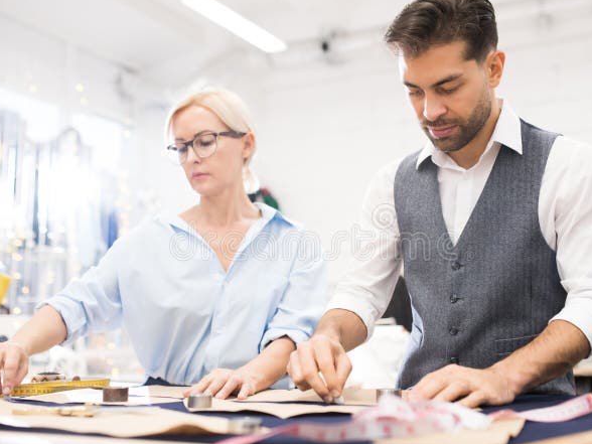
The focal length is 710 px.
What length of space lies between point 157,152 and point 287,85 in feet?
4.38

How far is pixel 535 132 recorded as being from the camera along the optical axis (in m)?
1.52

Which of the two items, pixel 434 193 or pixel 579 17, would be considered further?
pixel 579 17

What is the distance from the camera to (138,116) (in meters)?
6.52

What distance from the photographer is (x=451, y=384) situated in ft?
3.29

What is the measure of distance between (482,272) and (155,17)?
4729mm

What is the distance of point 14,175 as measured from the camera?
17.4 ft

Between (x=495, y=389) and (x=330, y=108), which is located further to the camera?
(x=330, y=108)

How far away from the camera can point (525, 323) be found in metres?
1.42

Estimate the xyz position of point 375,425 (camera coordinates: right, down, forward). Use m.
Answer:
(0.08, 0.20, 0.67)

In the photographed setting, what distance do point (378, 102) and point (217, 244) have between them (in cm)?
440

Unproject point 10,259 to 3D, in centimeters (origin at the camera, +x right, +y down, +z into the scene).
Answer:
(-208, 27, 521)

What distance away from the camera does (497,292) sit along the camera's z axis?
142 centimetres

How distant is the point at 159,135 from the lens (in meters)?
6.49

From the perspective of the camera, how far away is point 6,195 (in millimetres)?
5230

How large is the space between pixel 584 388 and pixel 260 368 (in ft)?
9.15

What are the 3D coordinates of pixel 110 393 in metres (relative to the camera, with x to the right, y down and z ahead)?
(-0.31, 0.28, 1.17)

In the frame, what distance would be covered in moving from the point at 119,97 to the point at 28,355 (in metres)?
5.23

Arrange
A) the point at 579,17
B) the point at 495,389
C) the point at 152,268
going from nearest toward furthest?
the point at 495,389 → the point at 152,268 → the point at 579,17

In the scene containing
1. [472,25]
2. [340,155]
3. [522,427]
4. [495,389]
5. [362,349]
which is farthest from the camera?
[340,155]

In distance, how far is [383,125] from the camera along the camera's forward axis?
5906mm

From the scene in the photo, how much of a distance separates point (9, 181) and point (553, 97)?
13.4ft

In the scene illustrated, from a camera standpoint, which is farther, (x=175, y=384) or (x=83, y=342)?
(x=83, y=342)
